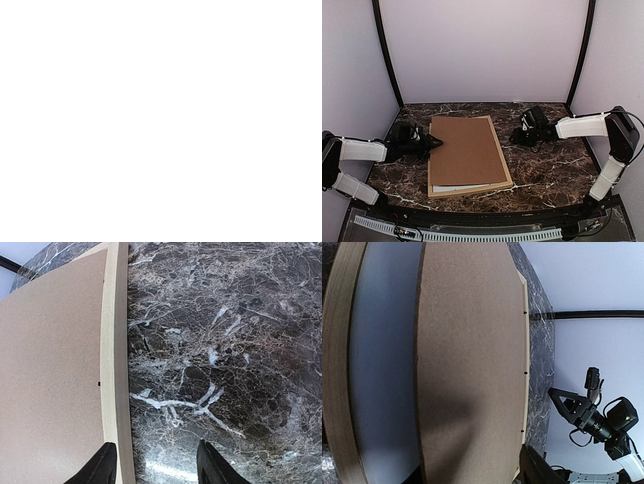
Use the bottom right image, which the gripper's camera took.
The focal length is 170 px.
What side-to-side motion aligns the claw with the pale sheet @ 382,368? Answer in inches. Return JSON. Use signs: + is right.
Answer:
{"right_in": -3.2}
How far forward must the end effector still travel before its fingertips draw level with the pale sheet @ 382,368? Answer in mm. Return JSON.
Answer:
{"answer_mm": 50}
